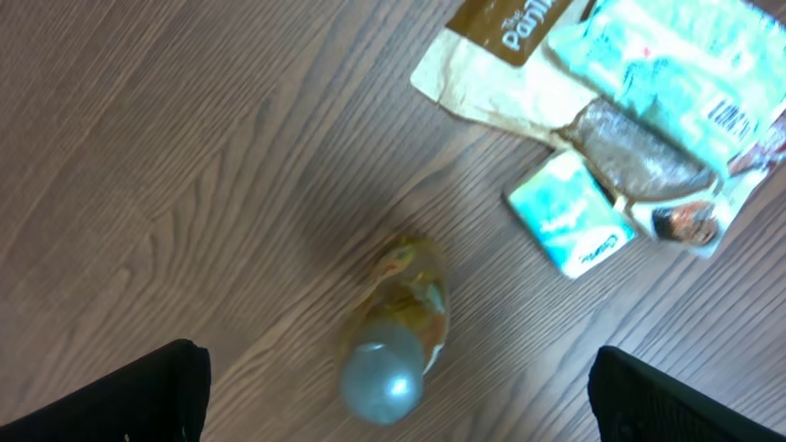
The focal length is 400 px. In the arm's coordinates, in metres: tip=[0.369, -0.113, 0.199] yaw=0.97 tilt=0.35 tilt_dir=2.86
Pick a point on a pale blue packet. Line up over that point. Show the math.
Pale blue packet: at (560, 204)
Going straight down, the gripper lands at: (424, 232)
Error right in the image ≈ 0.088 m
Error up in the image ≈ 0.025 m
Image right, in the arm's axes = (cos(yaw), sin(yaw)) = (cos(0.97), sin(0.97)) = (0.565, 0.825)
Image up, in the arm's axes = (-sin(yaw), cos(yaw)) = (-0.825, 0.565)
Move = error right · image right + error up · image up = 0.088 · (0.565, 0.825) + 0.025 · (-0.825, 0.565) = (0.029, 0.087) m
Target = tip + move = (0.369, -0.113) + (0.029, 0.087) = (0.398, -0.026) m
Length of the move = √(0.029² + 0.087²) = 0.092 m
Lined up before the move (within 0.02 m)? 0.092 ≥ 0.02, so no
